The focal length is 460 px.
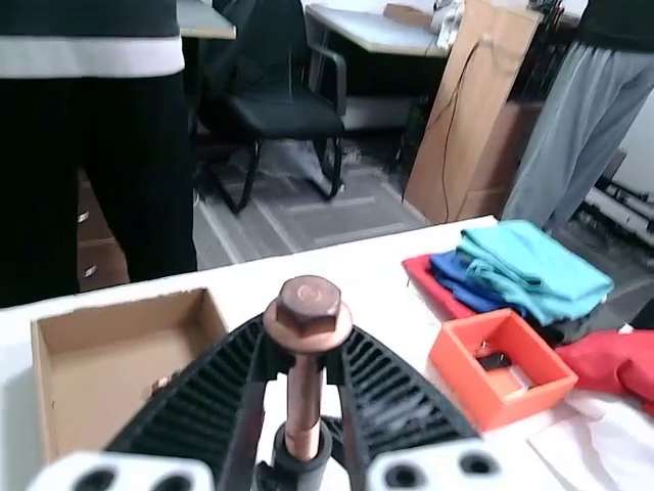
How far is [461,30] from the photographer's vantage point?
1.711 m

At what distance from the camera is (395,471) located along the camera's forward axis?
7.4 cm

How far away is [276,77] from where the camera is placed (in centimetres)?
181.7

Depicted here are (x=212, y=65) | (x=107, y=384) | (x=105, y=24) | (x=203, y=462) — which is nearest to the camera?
(x=203, y=462)

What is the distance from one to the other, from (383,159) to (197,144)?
93.2 centimetres

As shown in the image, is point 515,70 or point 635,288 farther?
point 635,288

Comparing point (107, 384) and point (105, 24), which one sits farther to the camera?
point (105, 24)

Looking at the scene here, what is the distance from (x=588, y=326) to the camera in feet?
1.832

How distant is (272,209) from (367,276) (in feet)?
4.200

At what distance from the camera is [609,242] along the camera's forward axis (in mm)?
2253

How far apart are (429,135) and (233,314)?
1.628 meters

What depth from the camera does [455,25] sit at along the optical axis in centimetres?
183.8

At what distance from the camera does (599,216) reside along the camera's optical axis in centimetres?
226.0

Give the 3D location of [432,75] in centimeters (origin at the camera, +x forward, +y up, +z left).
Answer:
(236.7, 86.5, -53.8)

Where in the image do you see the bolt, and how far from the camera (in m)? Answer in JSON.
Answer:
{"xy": [308, 307], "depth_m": 0.116}

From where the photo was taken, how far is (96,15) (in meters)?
0.616

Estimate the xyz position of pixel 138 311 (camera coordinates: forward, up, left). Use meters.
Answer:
(0.438, -0.063, 0.179)

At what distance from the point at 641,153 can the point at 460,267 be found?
76.78 inches
